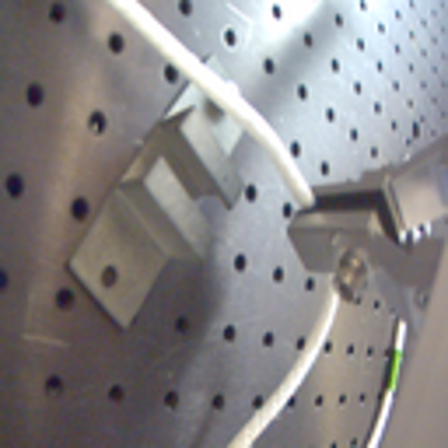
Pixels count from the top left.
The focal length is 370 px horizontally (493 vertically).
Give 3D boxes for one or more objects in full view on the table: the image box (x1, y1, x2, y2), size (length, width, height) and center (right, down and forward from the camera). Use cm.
gray metal bracket: [70, 84, 242, 329], [7.6, 2.8, 2.7], [-1.7, -0.9, 12.5] cm

